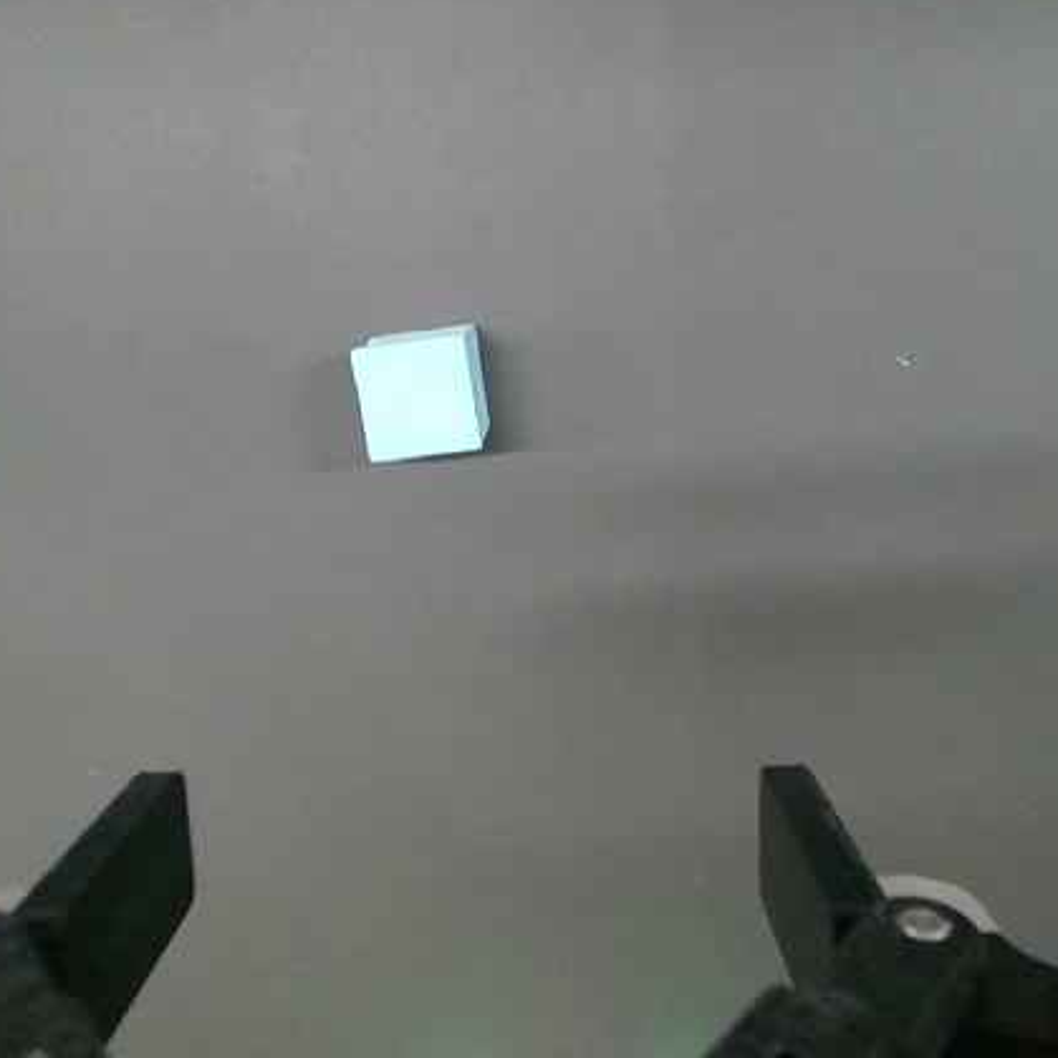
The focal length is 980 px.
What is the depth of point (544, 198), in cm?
53.3
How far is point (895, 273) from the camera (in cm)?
53.8
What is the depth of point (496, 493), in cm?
56.8
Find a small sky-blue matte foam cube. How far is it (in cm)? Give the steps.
Location: (422, 400)
Endpoints: (359, 402), (484, 386)
Size in the image = √((484 − 359)² + (402 − 386)²) = 126 px
Actual size ≈ 6.4 cm
Distance = focal length × actual size ÷ size in the image = 980 × 6.4 ÷ 126 = 49.8 cm
